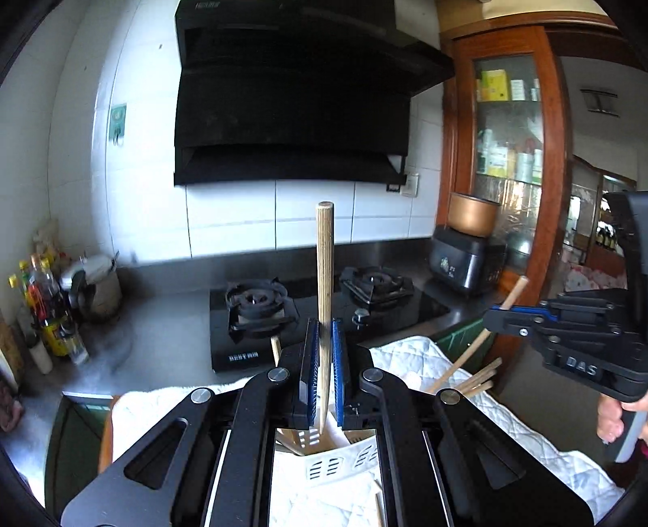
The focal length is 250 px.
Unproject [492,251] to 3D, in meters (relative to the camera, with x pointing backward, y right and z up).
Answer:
(-0.790, 0.621, 0.042)

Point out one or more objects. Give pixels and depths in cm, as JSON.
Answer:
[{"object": "white slotted utensil caddy", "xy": [324, 465], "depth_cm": 21.9}, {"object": "cooker", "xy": [465, 259], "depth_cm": 83.0}, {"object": "wooden chopstick", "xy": [325, 259], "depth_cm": 10.4}]

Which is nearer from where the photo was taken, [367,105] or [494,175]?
[367,105]

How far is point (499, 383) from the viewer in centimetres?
92.8

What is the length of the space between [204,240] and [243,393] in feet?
2.903

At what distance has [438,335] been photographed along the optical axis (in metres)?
0.674

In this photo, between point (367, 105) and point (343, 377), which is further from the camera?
point (367, 105)

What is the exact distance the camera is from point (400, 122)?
0.879 meters

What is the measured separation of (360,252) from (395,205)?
0.913ft

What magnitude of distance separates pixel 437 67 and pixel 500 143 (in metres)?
0.523

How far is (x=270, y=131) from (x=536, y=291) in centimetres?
118.3

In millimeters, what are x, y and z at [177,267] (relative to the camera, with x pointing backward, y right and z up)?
(-793, -544, -20)

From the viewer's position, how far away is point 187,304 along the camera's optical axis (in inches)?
29.17

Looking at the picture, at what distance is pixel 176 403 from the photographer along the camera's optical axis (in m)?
0.357

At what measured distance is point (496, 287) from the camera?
0.938 metres

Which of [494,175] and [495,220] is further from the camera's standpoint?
[494,175]

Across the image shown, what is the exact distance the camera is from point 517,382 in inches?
38.40

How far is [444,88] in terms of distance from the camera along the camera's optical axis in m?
0.979
